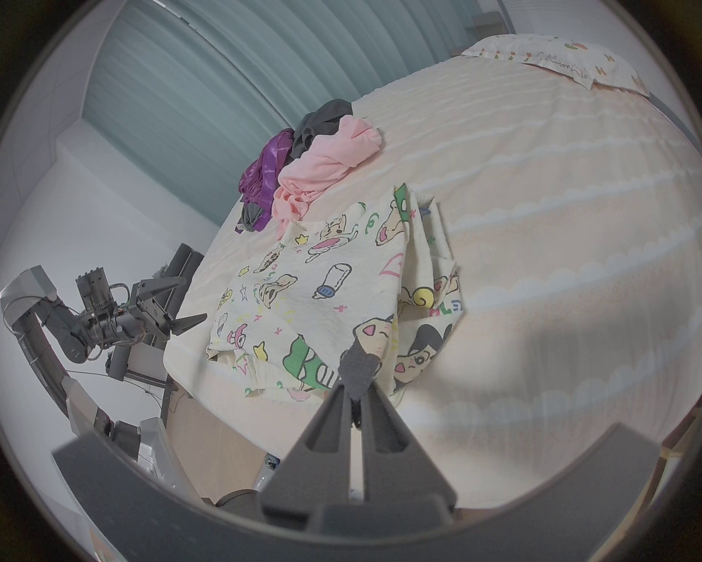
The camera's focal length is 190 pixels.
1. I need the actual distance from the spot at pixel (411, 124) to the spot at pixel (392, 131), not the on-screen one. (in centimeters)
4.4 cm
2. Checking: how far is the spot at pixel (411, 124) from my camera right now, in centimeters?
30.3 cm
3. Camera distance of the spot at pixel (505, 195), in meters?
0.139 m
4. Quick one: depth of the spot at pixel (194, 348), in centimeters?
36.5 cm
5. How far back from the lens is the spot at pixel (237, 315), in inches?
7.5 in
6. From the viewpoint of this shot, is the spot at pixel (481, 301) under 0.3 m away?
Yep
